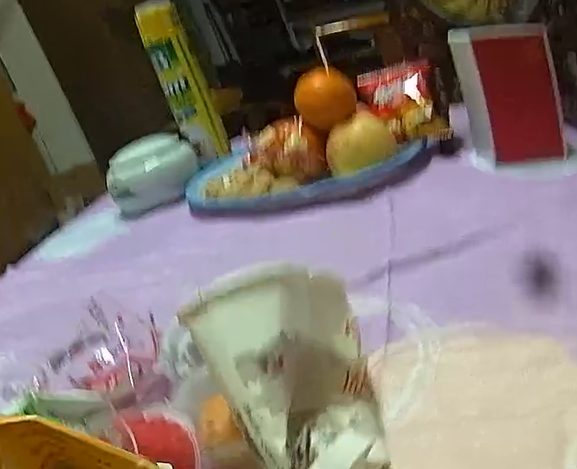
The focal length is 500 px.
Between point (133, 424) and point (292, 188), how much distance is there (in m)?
0.367

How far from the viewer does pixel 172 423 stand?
191mm

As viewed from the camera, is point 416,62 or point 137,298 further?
point 416,62

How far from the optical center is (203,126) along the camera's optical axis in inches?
28.83

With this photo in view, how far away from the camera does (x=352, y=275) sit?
1.173 feet

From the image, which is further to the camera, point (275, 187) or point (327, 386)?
point (275, 187)

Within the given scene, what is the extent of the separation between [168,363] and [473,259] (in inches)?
8.69

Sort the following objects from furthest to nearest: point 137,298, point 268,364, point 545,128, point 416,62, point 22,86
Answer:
point 22,86 → point 416,62 → point 545,128 → point 137,298 → point 268,364

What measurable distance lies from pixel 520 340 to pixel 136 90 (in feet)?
7.810

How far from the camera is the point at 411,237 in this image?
0.392m

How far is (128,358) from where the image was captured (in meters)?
0.264

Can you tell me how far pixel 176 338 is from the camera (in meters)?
0.246

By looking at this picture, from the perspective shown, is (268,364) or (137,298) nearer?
(268,364)

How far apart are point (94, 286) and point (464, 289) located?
35.5 cm

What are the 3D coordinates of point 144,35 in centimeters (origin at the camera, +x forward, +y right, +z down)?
(68.6, -19.0, -30.6)

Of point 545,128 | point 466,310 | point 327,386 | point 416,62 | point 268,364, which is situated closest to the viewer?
point 268,364

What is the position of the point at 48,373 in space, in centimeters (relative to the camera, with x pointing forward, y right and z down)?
(33.7, -18.2, 10.2)

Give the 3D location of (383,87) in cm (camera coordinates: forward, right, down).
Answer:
(60.4, 12.5, -18.7)

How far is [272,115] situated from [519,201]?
78.74 inches

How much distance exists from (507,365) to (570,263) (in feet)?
0.395

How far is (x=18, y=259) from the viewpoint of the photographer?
218.9 cm

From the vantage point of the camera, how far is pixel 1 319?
0.467 metres

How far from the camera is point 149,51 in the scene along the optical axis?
69.6 centimetres
